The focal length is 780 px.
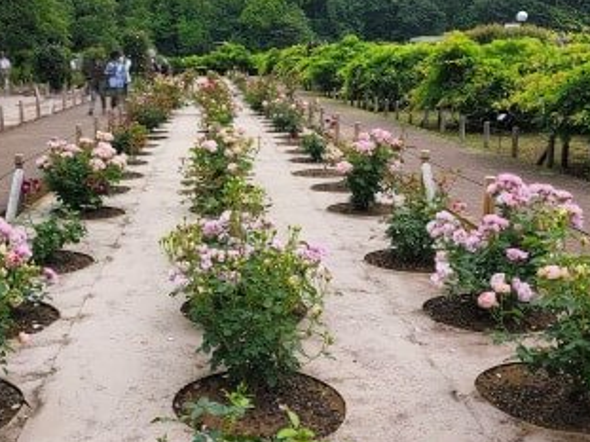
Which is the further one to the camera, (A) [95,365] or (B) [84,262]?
(B) [84,262]

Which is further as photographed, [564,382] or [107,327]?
[107,327]

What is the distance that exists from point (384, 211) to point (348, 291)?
3.91 metres

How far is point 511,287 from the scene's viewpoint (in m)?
6.07

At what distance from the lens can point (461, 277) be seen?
621 cm

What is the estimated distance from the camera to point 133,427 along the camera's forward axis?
4.59m

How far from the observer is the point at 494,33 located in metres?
29.7

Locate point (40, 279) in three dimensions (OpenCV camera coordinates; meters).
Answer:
(-2.30, 0.53, 6.86)

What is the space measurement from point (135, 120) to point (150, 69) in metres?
22.4

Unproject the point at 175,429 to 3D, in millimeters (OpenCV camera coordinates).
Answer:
(-711, 1234, 4587)

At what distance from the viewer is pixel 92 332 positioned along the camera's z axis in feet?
20.1

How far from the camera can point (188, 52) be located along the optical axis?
75.8 metres

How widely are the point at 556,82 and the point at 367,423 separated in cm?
1092

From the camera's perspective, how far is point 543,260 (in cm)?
537

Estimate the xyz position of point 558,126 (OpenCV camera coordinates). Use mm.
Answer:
(4795, -1748, 14811)

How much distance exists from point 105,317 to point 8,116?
2413cm

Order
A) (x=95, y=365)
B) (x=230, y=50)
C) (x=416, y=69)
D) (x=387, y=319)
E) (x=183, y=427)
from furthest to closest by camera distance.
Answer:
(x=230, y=50) → (x=416, y=69) → (x=387, y=319) → (x=95, y=365) → (x=183, y=427)

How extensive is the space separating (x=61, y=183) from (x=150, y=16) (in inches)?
2638

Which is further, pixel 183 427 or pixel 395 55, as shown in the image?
pixel 395 55

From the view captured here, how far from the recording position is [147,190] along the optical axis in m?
12.5

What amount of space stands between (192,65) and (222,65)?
2.47m

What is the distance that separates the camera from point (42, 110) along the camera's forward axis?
30449 millimetres

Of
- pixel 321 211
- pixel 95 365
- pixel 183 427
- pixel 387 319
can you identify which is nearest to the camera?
pixel 183 427
